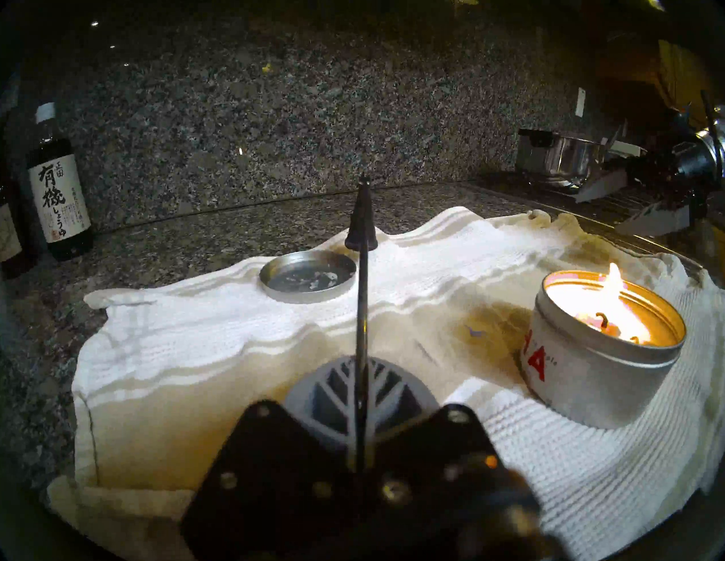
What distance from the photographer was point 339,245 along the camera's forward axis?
290 millimetres

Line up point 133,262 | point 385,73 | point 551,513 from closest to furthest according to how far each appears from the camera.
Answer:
1. point 551,513
2. point 133,262
3. point 385,73

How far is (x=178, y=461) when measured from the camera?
0.10 meters

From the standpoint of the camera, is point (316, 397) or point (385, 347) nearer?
point (316, 397)

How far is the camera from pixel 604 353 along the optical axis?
10.2 cm

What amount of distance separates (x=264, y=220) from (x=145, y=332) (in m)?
0.27

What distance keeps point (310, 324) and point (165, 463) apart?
0.11 m

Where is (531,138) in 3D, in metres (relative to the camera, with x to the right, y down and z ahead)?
(0.344, -0.288, 0.516)

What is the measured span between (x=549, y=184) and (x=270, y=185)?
569mm

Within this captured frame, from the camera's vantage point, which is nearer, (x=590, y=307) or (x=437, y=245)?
(x=590, y=307)

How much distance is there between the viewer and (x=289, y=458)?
60mm

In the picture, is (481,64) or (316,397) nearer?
(316,397)

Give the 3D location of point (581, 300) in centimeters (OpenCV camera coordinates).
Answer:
(12.5, 1.2, 14.5)

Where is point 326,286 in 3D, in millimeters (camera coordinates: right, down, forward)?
(-29, 4, 224)

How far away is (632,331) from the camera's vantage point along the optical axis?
119 mm

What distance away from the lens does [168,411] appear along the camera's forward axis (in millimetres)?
124

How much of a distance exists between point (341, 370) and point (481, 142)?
798 millimetres

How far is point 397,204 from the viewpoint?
0.49 meters

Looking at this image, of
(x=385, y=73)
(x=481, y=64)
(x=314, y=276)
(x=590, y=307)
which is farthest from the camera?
(x=481, y=64)

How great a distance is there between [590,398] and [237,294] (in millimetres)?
234

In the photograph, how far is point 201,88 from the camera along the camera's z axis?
35.7cm

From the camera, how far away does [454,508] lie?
0.151ft

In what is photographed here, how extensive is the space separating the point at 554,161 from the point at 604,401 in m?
0.59
